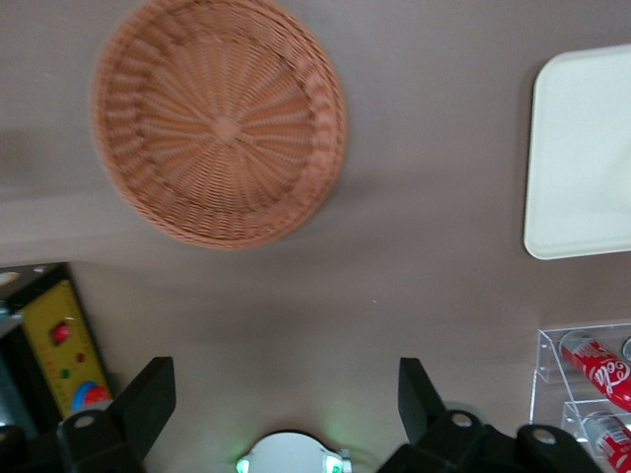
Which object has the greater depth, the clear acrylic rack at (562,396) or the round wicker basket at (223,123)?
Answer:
clear acrylic rack
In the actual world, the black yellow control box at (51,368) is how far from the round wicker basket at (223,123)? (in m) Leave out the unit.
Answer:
0.401
